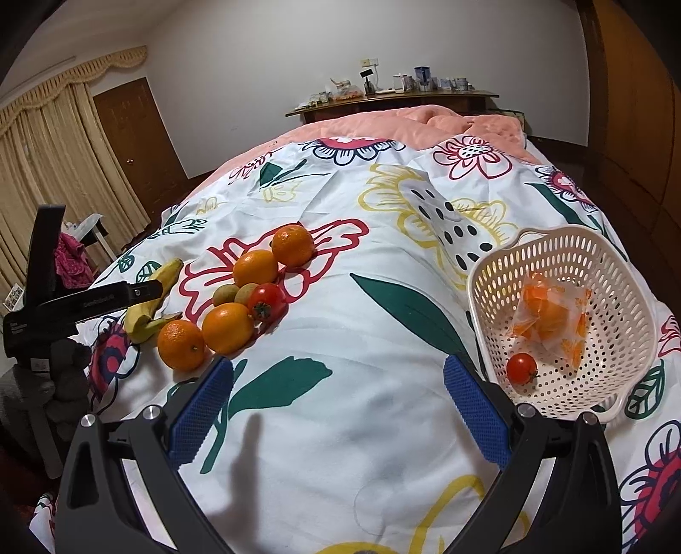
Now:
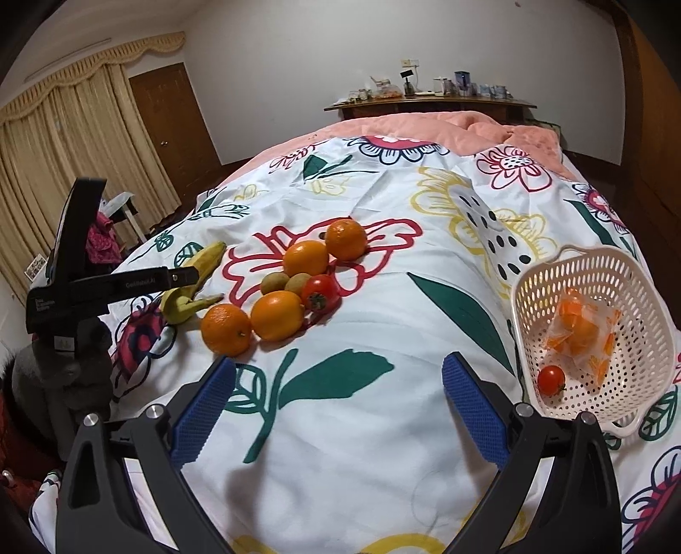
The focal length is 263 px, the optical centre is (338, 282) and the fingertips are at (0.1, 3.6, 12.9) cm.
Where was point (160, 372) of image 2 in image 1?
[128, 391]
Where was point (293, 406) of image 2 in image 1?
[240, 416]
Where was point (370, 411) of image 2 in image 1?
[309, 418]
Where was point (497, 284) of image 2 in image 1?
[453, 276]
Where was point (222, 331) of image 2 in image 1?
[175, 347]
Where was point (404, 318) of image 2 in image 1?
[345, 321]
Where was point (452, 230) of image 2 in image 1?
[400, 225]
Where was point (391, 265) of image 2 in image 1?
[335, 267]
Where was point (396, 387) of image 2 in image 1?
[334, 393]
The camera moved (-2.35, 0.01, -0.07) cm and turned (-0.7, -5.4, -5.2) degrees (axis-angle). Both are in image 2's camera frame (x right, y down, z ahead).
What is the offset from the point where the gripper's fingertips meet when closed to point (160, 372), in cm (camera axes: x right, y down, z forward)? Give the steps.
In image 1: (128, 391)
Lens distortion: too large to triangulate
Depth by eye ≈ 16.9 cm
Right of the camera ≈ -14.5 cm
Down from the camera ≈ 7.4 cm
Offset = (right, down, depth) − fingertips = (-14.5, 7.4, 16.9) − (0.1, 3.6, 12.9) = (-14.6, 3.8, 4.0) cm
Between the fingers? no
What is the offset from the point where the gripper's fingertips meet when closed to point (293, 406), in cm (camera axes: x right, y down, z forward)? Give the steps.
In image 1: (240, 416)
Lens distortion: too large to triangulate
Depth by eye ≈ 12.5 cm
Right of the camera ≈ -2.4 cm
Down from the camera ≈ 6.5 cm
Offset = (right, down, depth) − fingertips = (-2.4, 6.5, 12.5) − (0.1, 3.6, 12.9) = (-2.5, 2.9, -0.4) cm
Between the fingers? no
